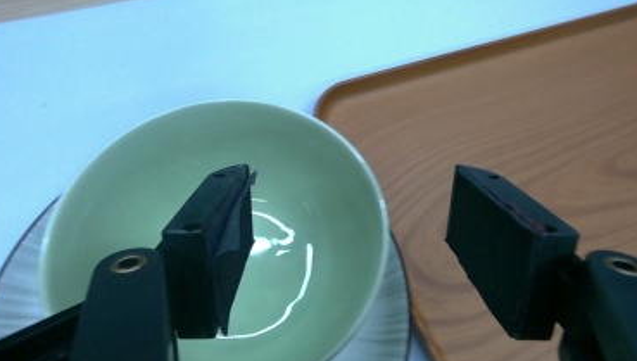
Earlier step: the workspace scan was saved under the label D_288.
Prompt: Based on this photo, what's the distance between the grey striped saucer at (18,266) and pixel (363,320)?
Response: About 154 mm apart.

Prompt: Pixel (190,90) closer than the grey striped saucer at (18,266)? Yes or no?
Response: no

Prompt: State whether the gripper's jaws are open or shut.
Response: Open, with a wide gap

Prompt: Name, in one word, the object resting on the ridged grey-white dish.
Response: Bowl

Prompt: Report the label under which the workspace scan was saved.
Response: The workspace scan was saved under the label D_288.

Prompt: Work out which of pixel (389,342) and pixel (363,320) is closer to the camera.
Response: Closer: pixel (363,320)

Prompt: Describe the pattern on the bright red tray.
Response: The tray is brown rather than red, and it has a wood-grain pattern.

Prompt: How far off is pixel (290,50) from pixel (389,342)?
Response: Estimated: 218 mm.

